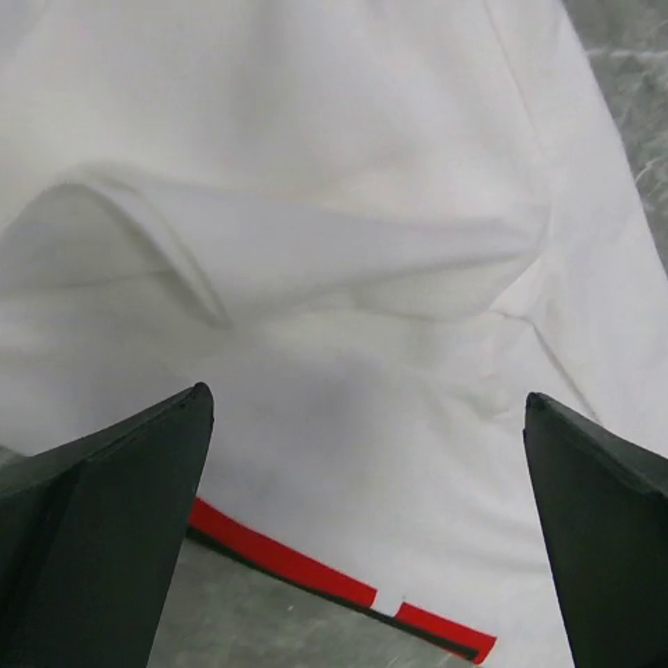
Question: How far from the tips of my gripper is the white cloth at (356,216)? Answer in mm.
Answer: 97 mm.

